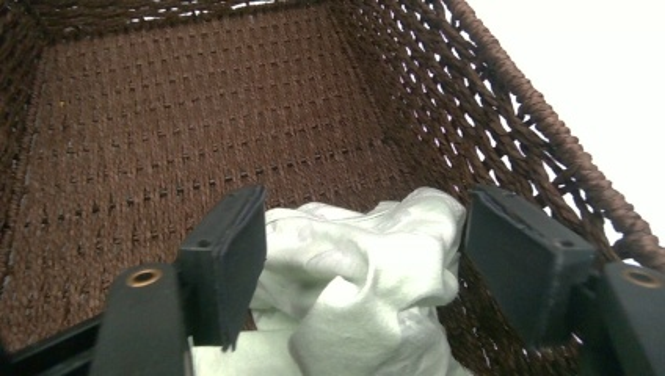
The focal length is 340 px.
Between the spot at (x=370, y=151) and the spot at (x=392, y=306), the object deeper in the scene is the spot at (x=370, y=151).
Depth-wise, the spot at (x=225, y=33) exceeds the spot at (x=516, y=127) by 18.6cm.
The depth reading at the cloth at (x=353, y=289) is 9.6cm.
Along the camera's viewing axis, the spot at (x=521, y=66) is 29.9cm out.
